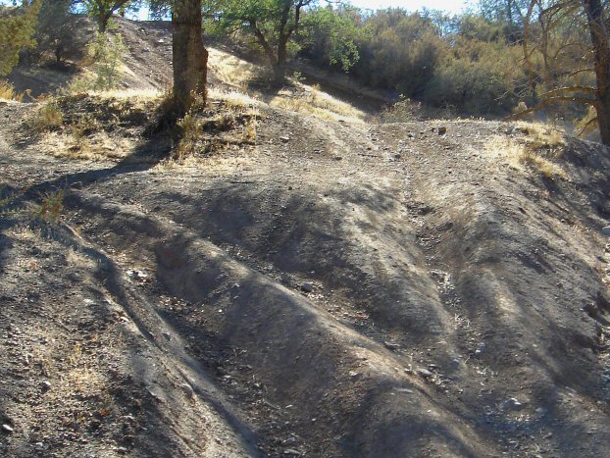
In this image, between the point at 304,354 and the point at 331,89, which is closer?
the point at 304,354

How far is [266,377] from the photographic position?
5461 millimetres

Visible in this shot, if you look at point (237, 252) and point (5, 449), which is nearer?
point (5, 449)

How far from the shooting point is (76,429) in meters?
4.38

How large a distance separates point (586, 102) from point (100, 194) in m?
8.83

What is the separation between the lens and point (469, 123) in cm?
1162

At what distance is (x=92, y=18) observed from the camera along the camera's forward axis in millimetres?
24753

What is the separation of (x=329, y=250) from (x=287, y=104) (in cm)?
1148

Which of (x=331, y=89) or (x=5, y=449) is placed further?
(x=331, y=89)

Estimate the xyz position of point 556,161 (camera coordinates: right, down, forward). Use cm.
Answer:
(329, -89, 984)

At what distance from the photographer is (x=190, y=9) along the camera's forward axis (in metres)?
9.70

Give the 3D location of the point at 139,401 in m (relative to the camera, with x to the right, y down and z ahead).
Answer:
(-0.99, 1.04, 4.63)

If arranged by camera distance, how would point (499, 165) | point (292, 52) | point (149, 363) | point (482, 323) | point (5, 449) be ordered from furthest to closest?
point (292, 52) → point (499, 165) → point (482, 323) → point (149, 363) → point (5, 449)

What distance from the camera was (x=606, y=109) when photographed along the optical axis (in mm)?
12559

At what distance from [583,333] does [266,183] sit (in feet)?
11.4

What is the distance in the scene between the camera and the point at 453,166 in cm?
928

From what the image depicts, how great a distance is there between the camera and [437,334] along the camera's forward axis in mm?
5974

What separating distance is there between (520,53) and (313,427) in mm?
21345

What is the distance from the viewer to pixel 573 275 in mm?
6938

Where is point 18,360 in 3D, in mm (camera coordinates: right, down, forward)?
(-1732, 799, 4711)

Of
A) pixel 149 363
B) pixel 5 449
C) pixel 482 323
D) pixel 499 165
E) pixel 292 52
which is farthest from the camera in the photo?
pixel 292 52

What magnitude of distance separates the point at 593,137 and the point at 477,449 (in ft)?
47.1

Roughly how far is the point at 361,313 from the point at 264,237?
1.36 meters
